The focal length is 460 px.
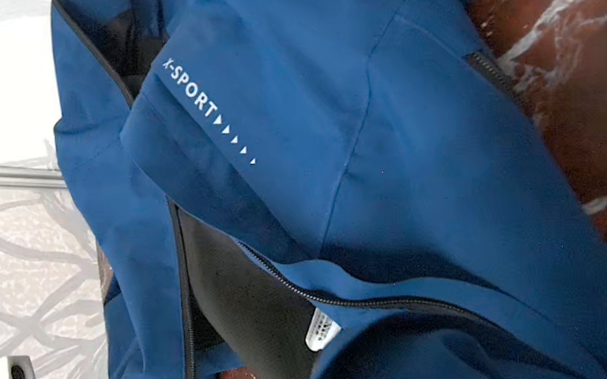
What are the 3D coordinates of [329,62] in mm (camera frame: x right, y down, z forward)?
(11, -54, 218)

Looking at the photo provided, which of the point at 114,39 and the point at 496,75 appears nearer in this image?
the point at 496,75

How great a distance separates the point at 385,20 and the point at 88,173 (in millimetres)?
370

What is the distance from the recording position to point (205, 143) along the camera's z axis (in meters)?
0.27

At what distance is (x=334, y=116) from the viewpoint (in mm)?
224

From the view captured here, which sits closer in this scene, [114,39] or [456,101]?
[456,101]

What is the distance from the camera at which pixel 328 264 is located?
223 mm

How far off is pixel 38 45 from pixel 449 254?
0.74m

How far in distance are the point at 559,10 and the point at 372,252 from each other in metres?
0.12

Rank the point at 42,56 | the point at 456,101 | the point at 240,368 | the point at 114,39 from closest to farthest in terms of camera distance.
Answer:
the point at 456,101 < the point at 240,368 < the point at 114,39 < the point at 42,56

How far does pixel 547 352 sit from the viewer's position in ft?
0.53

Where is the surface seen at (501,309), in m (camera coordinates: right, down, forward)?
(0.071, 0.042, 0.172)

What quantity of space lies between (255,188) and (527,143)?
135mm

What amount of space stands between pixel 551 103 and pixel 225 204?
0.17 metres

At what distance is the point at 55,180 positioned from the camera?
36.91 inches

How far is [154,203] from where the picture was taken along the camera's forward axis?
1.431ft

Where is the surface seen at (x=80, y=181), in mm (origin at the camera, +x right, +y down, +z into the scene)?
(-236, -7, 467)

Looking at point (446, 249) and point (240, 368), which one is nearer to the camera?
point (446, 249)

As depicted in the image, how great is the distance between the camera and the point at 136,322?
0.36 m

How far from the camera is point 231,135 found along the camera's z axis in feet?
0.85

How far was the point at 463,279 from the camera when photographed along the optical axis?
0.19 meters

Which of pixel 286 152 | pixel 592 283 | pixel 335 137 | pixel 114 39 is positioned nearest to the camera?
pixel 592 283

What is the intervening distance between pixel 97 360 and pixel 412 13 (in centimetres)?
85.1
